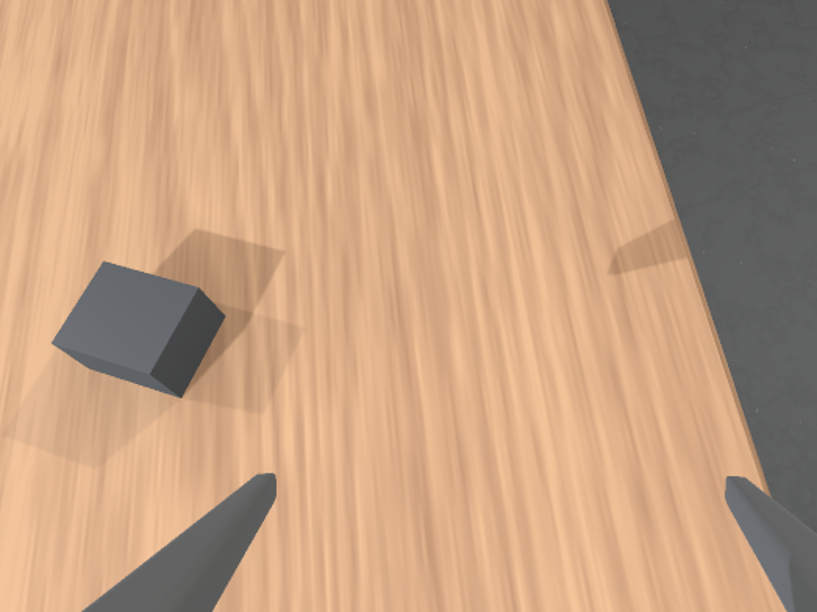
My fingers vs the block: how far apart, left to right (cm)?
11.4 cm left

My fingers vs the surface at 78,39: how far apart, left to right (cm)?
18.8 cm left

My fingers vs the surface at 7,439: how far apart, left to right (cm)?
16.2 cm left

